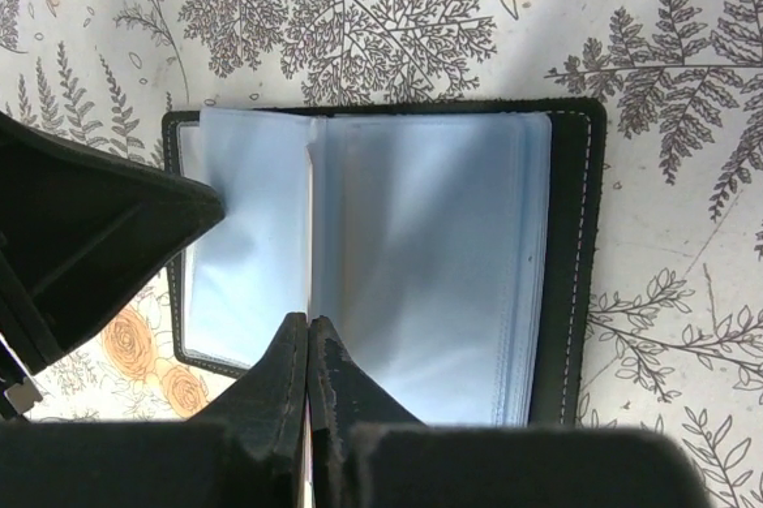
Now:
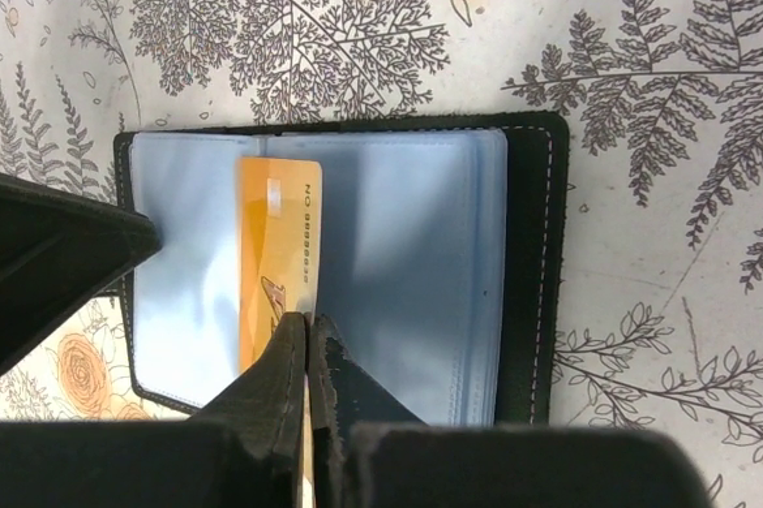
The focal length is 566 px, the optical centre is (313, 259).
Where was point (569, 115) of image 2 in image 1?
[607, 102]
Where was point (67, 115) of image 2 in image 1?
[111, 94]
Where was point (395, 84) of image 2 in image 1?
[444, 70]
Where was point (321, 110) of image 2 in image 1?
[371, 93]
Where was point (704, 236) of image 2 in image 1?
[725, 210]
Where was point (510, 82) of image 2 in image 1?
[553, 71]
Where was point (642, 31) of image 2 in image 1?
[676, 28]
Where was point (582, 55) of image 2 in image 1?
[620, 48]
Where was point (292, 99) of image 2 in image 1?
[343, 83]
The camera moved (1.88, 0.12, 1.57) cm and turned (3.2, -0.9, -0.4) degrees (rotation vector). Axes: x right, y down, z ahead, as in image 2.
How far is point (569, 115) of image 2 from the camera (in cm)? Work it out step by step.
In image 1: (607, 102)
Lens distortion: small
Corrected for the turn = (607, 102) rotated by (-3.2, 0.9, 0.4) degrees = (615, 136)
Shift in x = 615 - 569 = 46 px
Pixels from centre = 615 - 313 = 302 px
Depth = (focal length · move right - pixels from centre · move ahead) / shift = (566 · 1.88 - 302 · 1.57) / 46 = (1064.08 - 474.14) / 46 = 589.94 / 46 = 12.8 cm
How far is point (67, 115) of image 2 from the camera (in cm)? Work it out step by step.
In image 1: (111, 94)
Lens distortion: small
Corrected for the turn = (111, 94) rotated by (-3.2, 0.9, 0.4) degrees = (125, 127)
Shift in x = 125 - 67 = 58 px
Pixels from centre = 125 - 313 = -188 px
Depth = (focal length · move right - pixels from centre · move ahead) / shift = (566 · 1.88 - (-188) · 1.57) / 58 = (1064.08 - (-295.16)) / 58 = 1359.24 / 58 = 23.4 cm
